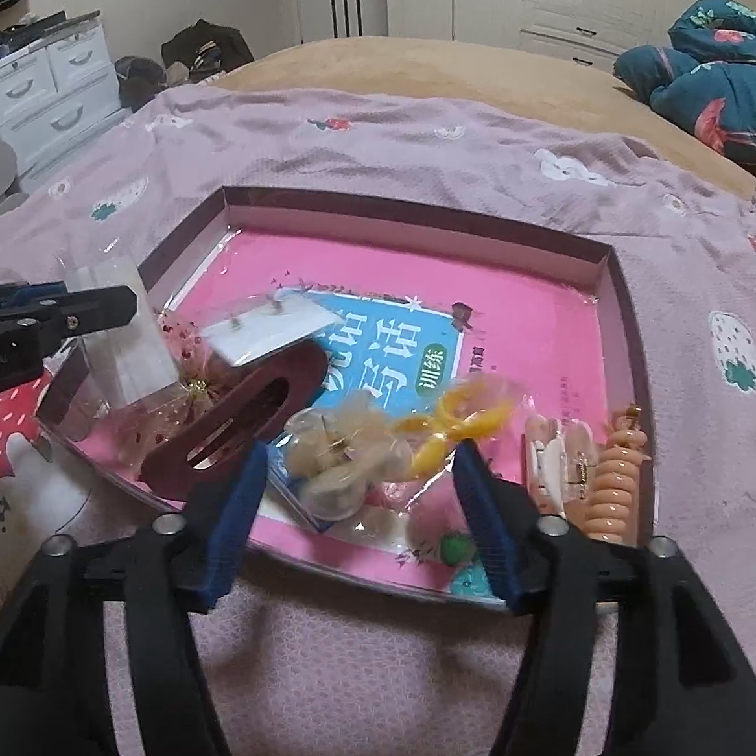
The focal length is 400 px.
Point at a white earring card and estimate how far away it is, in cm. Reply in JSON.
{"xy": [267, 330], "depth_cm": 18.8}
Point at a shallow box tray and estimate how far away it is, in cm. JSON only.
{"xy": [416, 207], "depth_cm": 26.2}
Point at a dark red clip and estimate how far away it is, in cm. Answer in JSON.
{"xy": [241, 421], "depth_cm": 17.5}
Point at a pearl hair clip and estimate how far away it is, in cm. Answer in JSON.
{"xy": [345, 457], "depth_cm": 13.7}
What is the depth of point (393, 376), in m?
0.213
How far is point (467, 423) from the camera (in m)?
0.164
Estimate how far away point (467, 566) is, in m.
0.150
